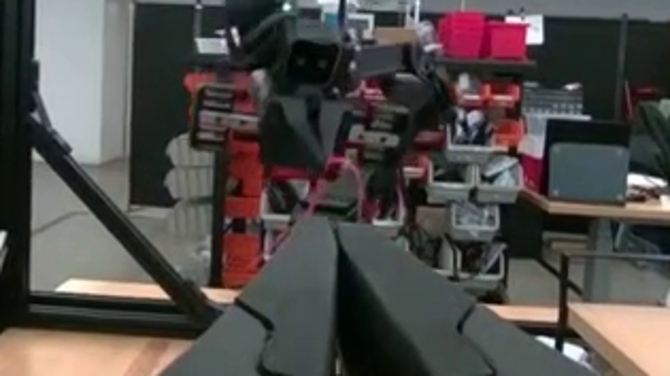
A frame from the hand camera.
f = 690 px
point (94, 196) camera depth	724 millimetres
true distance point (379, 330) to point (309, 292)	9 millimetres
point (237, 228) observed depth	2743 millimetres
